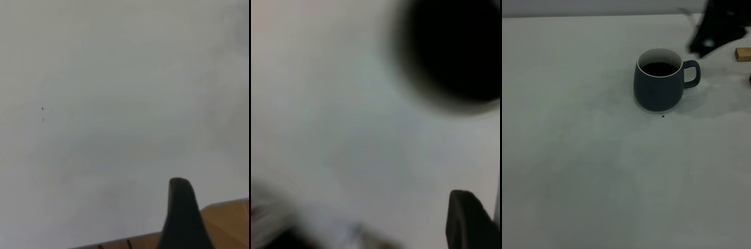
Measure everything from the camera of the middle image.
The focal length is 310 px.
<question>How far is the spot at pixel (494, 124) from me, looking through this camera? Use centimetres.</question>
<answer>29.6 cm</answer>
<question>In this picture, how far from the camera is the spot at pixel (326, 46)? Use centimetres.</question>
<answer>36.6 cm</answer>
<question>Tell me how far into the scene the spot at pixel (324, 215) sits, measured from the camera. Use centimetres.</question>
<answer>50.4 cm</answer>
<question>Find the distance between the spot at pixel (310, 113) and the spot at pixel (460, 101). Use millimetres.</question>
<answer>212 mm</answer>
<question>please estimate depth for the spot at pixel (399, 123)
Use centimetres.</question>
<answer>35.8 cm</answer>
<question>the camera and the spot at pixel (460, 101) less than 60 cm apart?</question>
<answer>yep</answer>
